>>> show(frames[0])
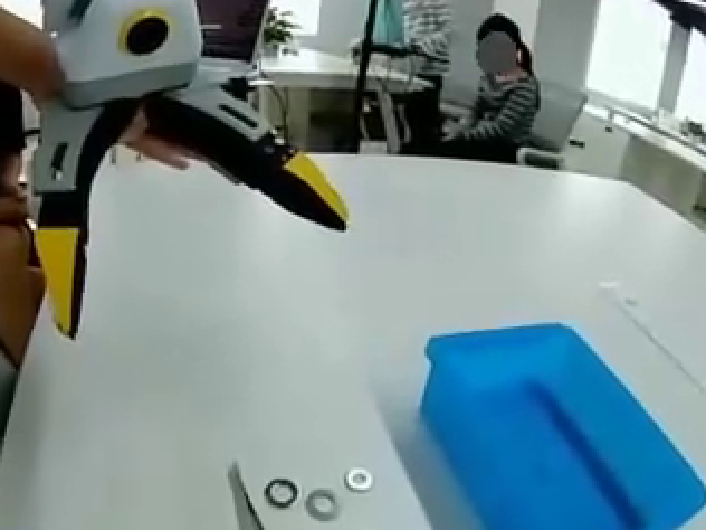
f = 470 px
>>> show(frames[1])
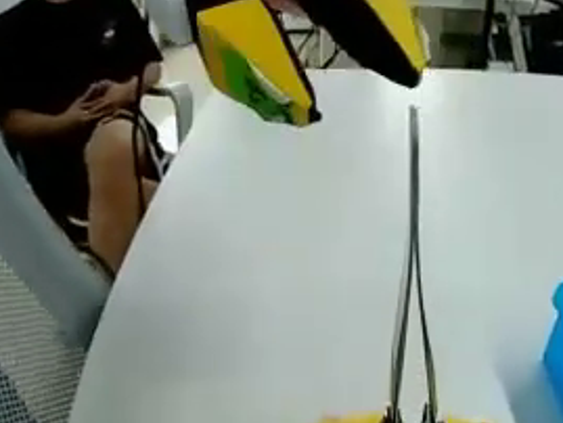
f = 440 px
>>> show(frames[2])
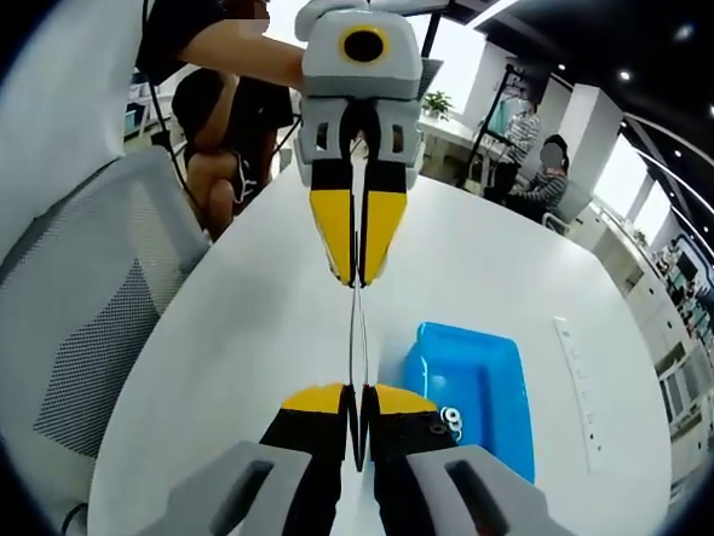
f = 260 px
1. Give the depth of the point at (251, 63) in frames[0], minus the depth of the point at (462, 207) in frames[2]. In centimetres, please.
18.3 cm
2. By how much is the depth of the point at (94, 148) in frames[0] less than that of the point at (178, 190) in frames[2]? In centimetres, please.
3.8 cm
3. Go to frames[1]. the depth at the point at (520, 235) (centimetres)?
approx. 29.9 cm
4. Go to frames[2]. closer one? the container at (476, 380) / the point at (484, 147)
the container at (476, 380)
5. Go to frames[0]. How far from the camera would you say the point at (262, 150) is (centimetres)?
approx. 25.5 cm
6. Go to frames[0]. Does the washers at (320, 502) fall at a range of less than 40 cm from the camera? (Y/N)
Y
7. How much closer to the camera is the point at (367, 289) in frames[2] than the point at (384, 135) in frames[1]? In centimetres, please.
14.2 cm
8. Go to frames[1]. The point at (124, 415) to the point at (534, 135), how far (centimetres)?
approx. 48.4 cm
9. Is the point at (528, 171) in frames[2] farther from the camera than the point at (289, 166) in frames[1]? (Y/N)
Y
